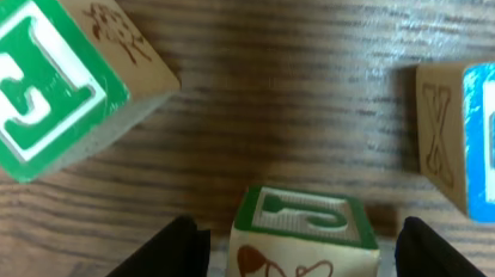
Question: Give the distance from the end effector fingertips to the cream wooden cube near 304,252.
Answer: 0.022 meters

